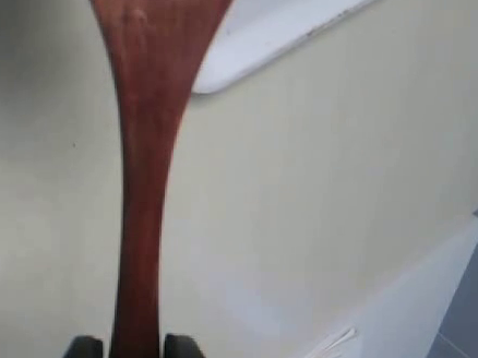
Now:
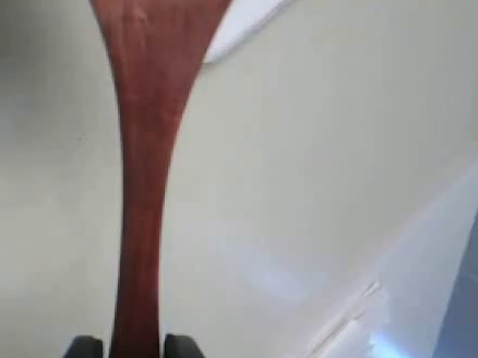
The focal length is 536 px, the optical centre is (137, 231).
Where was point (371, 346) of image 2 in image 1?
out of view
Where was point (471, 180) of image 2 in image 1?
[456, 247]
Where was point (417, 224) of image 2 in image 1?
[396, 281]
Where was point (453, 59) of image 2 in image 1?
[446, 128]
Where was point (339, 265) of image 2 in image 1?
[313, 308]
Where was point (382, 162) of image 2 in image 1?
[366, 214]
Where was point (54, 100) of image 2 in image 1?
[54, 106]
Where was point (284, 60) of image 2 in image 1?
[278, 103]
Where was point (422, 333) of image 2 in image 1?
out of view
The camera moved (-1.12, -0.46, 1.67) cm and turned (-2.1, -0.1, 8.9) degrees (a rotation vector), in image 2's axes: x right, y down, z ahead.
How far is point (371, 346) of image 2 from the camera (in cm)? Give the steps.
Same point in image 1: out of view, so can't triangulate
Depth by eye ≈ 72.2 cm
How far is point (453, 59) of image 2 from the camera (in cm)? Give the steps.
Same point in image 1: (446, 128)
Lens distortion: small
Without the rotation = (446, 128) rotated by (2.1, 0.1, -8.9) degrees = (429, 60)
Disparity in x = 429 - 453 = -24 px
Pixels from centre = 429 - 137 = 292 px
Depth = (focal length * move right - pixels from centre * move ahead) / disparity = (536 * (-1.12) - 292 * 1.67) / (-24) = (-600.32 - 487.64) / (-24) = -1087.96 / (-24) = 45.3 cm
